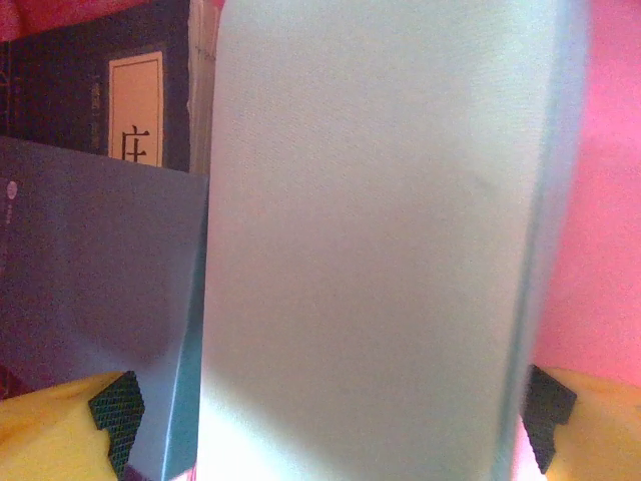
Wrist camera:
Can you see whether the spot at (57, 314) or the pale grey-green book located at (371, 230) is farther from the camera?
The spot at (57, 314)
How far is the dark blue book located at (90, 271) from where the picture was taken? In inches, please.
5.4 in
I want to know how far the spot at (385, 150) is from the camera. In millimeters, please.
82 mm
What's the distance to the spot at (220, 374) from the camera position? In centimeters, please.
10.7 cm
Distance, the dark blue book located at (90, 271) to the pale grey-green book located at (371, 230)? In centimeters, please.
10.5 cm
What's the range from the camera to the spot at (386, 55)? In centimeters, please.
8.1 cm
